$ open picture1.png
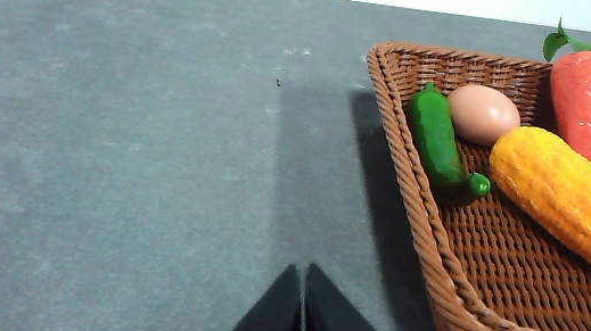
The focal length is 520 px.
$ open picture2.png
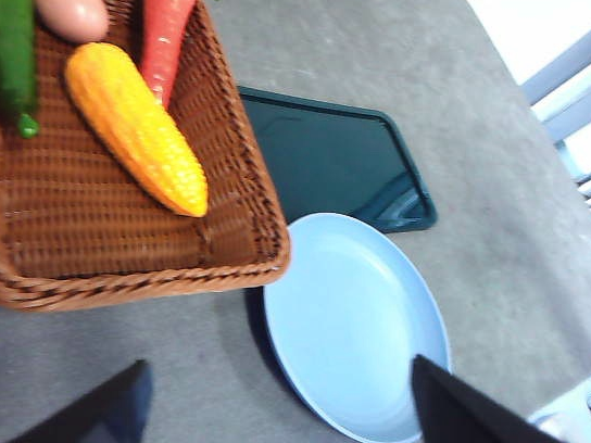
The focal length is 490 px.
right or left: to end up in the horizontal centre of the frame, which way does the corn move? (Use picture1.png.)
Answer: left
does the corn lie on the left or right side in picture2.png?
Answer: left
